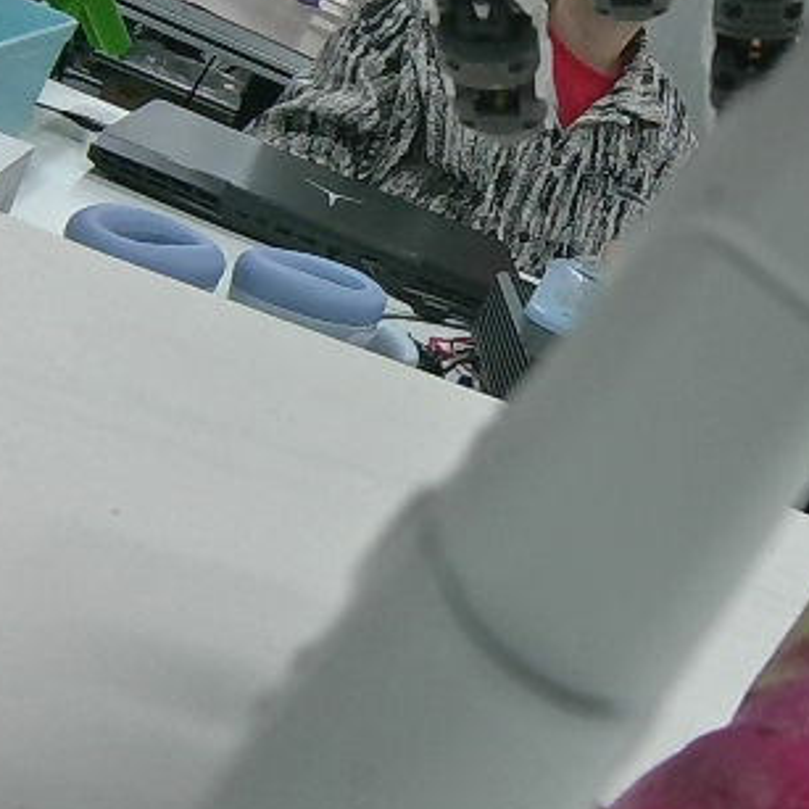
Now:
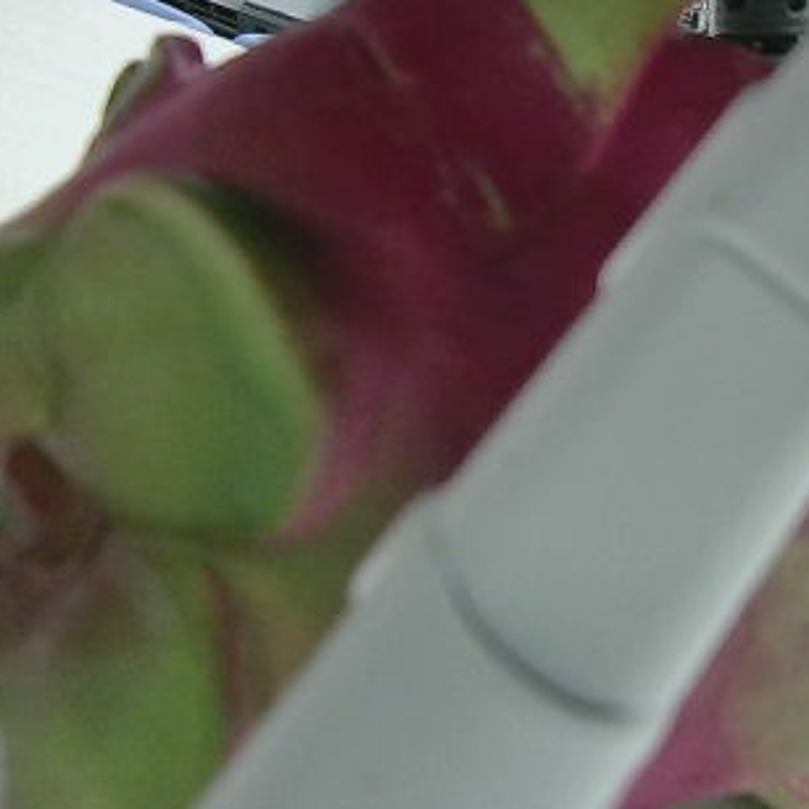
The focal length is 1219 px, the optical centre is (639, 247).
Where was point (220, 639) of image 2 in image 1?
out of view
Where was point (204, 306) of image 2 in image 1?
out of view
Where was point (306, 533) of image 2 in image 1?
out of view
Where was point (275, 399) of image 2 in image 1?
out of view
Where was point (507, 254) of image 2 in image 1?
out of view
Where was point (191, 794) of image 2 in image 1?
out of view
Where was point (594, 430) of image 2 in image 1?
out of view
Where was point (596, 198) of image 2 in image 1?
out of view
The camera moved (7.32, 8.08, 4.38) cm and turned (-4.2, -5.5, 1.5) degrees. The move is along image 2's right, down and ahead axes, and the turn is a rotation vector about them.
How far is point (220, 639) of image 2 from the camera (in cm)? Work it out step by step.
Match in image 1: out of view, so can't triangulate
Depth: about 8.1 cm
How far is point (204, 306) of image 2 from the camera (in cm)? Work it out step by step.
Match in image 1: out of view, so can't triangulate
Depth: about 7.6 cm
